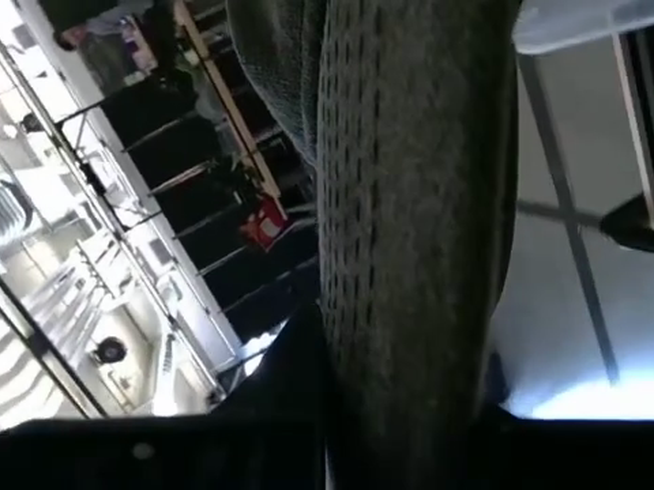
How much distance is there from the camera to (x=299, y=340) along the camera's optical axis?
8.4cm

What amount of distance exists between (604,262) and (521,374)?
1.351 m

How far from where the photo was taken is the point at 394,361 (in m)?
0.063

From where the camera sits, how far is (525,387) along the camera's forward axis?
2761 millimetres

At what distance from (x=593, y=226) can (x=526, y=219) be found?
345mm

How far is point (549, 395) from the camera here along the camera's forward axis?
252.4cm

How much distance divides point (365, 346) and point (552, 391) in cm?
279.8

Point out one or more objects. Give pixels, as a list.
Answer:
- fabric (402,204)

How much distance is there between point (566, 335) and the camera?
82.05 inches

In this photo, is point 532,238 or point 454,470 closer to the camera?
point 454,470

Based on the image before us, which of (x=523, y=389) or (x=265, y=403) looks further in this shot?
(x=523, y=389)

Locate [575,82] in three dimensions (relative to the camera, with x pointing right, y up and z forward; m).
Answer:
(0.719, 0.473, 1.327)

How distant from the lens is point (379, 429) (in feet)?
0.215

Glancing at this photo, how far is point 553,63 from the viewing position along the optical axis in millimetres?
1360

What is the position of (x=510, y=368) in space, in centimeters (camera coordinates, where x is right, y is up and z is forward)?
(114.2, -77.3, 282.8)

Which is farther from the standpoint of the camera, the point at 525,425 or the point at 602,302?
the point at 602,302

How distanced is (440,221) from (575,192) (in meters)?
1.735

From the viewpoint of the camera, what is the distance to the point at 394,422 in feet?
0.209
